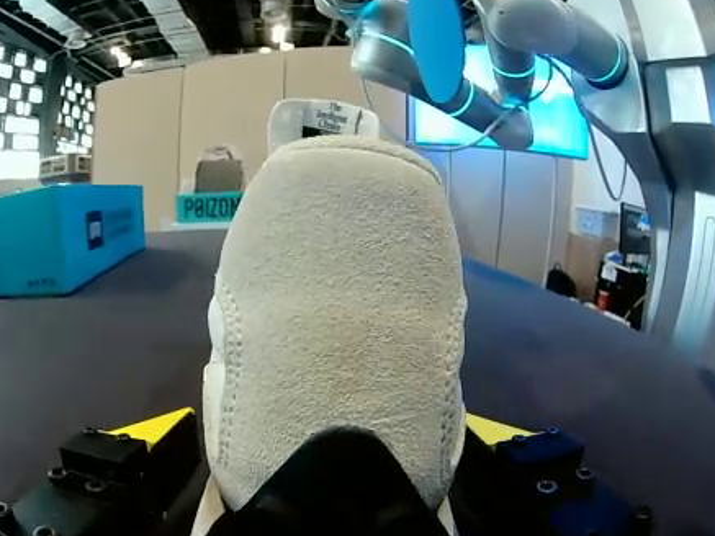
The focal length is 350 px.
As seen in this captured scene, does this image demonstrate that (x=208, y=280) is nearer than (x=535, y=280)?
Yes

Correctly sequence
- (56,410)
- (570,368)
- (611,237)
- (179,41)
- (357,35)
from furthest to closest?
(179,41)
(611,237)
(357,35)
(570,368)
(56,410)

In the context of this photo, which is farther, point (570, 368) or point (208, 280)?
point (208, 280)

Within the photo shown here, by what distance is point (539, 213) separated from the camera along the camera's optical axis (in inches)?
97.76

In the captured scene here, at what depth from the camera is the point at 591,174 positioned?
240.0 centimetres

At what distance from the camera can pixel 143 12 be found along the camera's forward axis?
381.6 centimetres

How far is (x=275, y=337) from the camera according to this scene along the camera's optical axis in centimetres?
6.0

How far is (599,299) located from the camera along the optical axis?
2.05m

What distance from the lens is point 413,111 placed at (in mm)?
2086

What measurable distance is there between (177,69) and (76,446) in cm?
277.7

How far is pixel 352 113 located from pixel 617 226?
10.202ft

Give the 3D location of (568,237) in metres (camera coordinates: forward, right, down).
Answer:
(2.650, 1.874, -0.285)

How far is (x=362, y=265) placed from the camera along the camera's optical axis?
6.3 centimetres

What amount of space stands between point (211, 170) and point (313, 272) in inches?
74.58

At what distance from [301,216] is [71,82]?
25.403 feet

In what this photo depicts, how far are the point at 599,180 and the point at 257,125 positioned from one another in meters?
2.74

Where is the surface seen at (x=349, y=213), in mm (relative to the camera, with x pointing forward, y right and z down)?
(64, -1, -10)

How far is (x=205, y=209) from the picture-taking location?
65.43 inches

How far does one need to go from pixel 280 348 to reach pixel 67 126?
7411 mm

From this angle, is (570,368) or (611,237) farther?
(611,237)

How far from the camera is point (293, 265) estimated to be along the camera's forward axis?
0.06 meters

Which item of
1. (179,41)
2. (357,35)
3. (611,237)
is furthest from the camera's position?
(179,41)

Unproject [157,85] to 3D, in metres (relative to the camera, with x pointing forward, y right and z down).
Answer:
(2.012, -1.446, -1.399)
